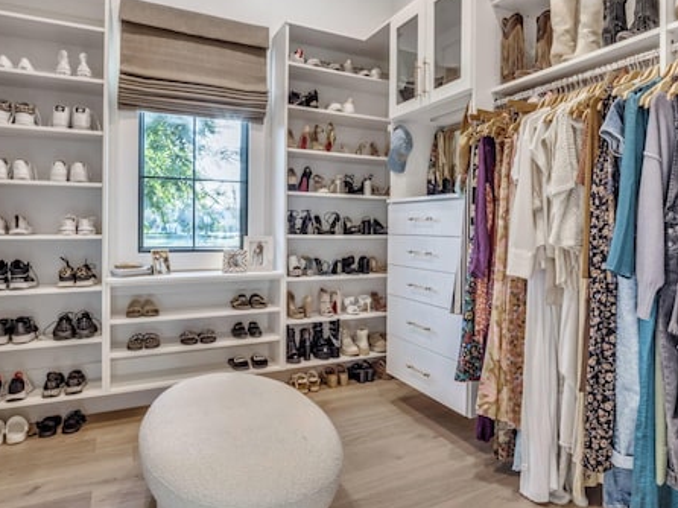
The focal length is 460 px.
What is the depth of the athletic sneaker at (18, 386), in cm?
239.1
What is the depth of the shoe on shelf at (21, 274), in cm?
242.8
